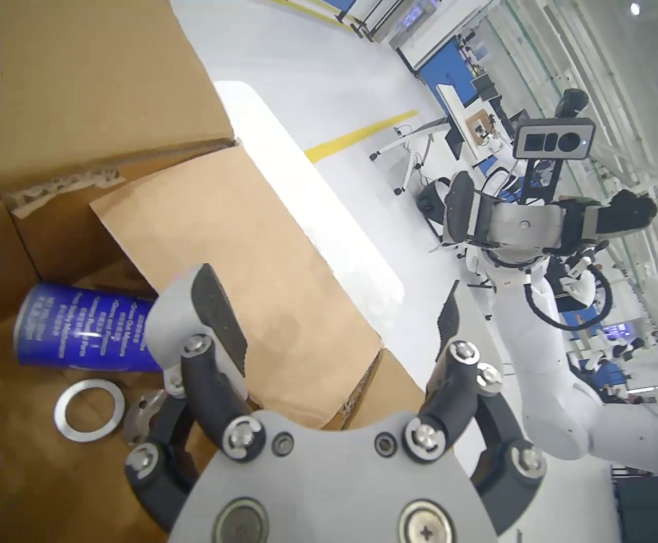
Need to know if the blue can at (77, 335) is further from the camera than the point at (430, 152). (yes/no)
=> No.
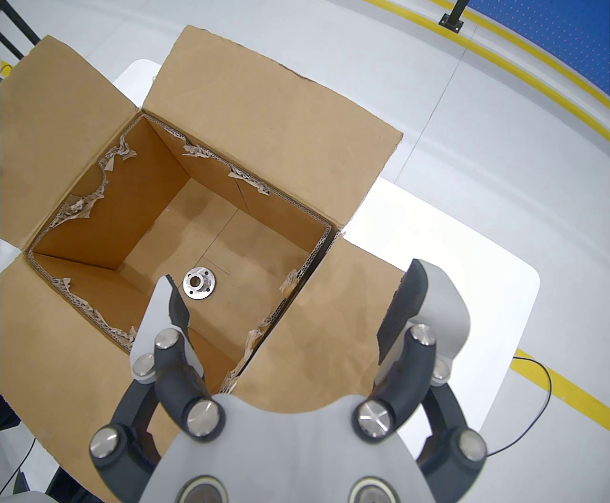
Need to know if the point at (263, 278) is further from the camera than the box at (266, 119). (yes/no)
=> Yes.
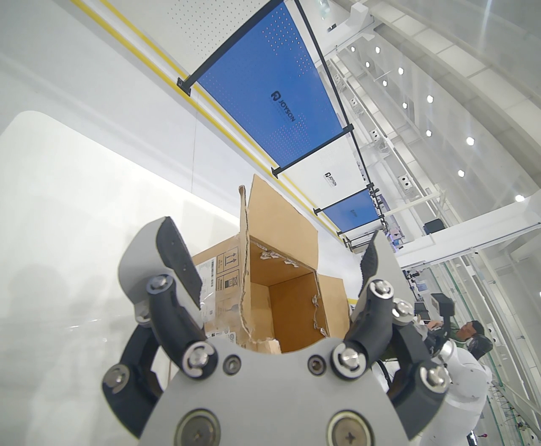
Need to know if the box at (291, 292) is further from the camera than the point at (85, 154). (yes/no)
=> Yes.
